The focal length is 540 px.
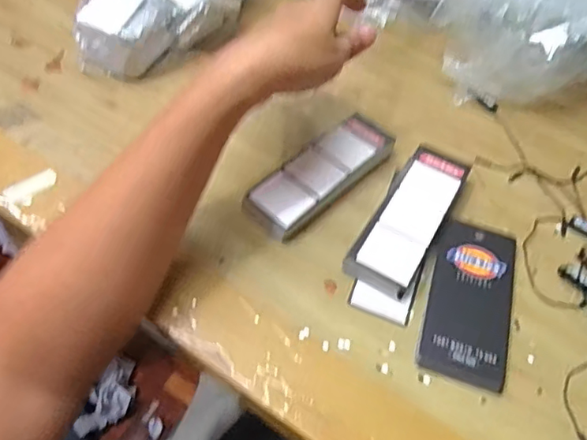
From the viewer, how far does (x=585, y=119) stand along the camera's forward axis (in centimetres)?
46.2

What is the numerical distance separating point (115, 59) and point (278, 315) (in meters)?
0.239

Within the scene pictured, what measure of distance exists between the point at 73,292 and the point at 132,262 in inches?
1.26

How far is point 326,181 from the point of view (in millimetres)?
367

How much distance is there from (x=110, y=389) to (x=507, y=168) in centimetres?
92.7

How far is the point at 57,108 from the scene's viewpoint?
0.402 metres

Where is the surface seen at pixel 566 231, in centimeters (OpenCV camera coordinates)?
(18.8, 0.8, 38.8)

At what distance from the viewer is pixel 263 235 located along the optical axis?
0.356 meters

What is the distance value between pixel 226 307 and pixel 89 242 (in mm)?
96

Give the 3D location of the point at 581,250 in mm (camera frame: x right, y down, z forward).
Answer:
(194, 21, 379)

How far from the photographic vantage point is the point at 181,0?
1.403ft

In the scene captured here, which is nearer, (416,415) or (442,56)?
(416,415)

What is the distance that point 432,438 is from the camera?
291 mm

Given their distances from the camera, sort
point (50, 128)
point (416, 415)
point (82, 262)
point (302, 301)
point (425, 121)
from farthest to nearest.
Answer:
point (425, 121) > point (50, 128) > point (302, 301) > point (416, 415) > point (82, 262)

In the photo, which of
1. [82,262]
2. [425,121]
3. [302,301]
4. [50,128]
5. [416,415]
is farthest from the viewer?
[425,121]

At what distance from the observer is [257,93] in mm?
292

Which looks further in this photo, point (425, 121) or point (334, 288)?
point (425, 121)

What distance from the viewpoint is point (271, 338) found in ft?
1.034

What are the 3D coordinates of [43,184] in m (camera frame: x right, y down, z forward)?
(-0.168, -0.024, 0.356)

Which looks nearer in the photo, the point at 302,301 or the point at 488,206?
the point at 302,301

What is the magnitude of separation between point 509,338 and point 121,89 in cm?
32.8

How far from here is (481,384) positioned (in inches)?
12.31

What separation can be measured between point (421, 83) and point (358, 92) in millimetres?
57
